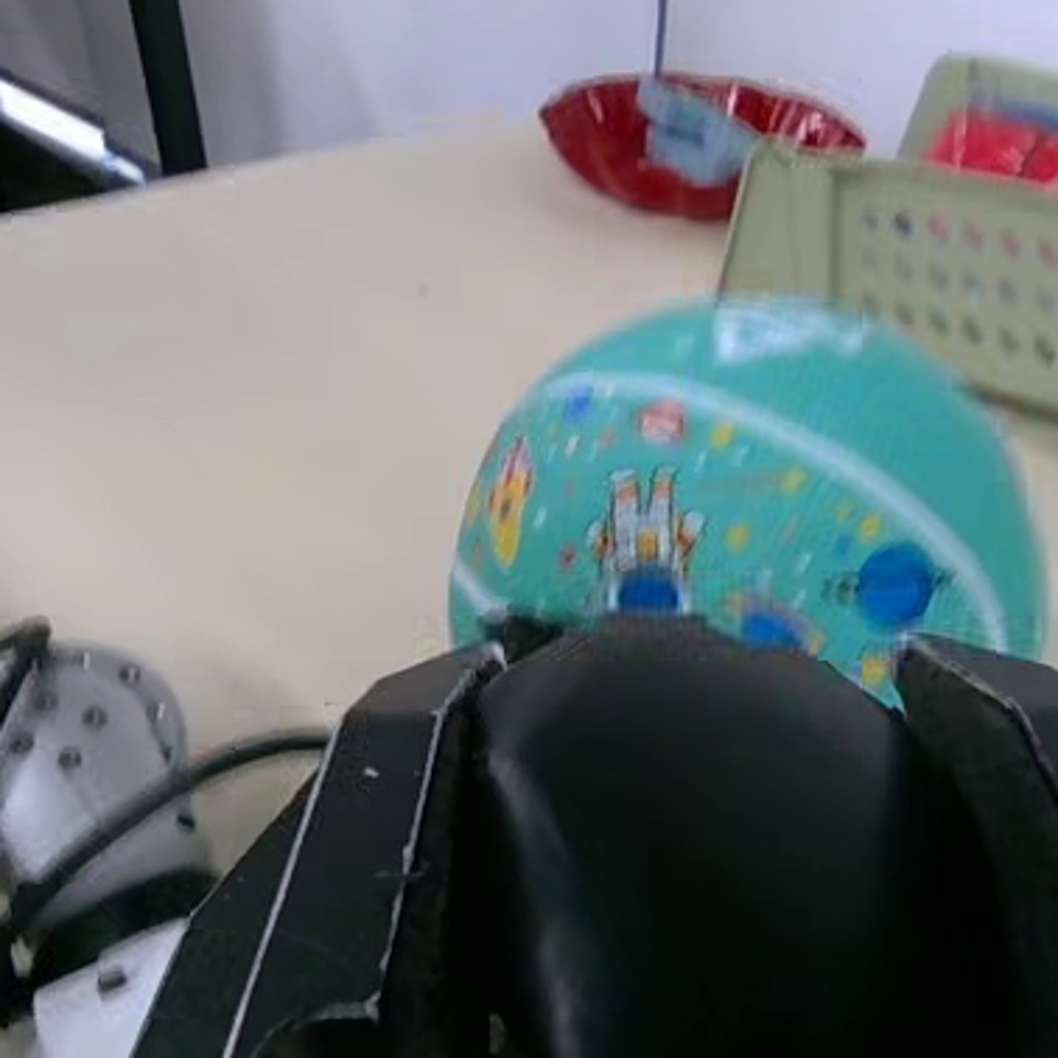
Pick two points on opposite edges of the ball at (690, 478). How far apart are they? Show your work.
Physical size ≈ 14.9 cm
Edge pixels: (488, 451), (1032, 526)
Apparent size = √((1032 − 488)² + (526 − 451)²) = 549 px
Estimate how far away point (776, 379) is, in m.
0.278
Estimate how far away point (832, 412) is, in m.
0.272
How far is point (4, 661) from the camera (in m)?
0.280
